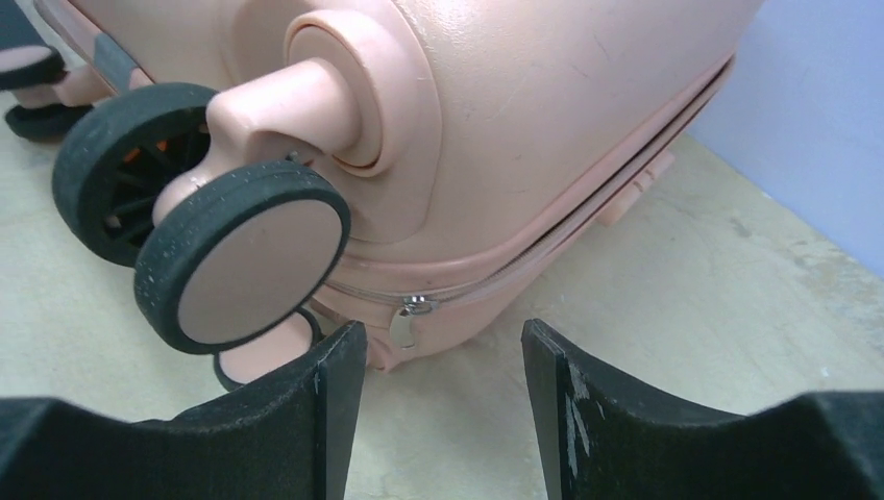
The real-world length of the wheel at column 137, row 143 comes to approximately 0.044 m.
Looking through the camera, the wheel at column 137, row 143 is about 0.103 m away.
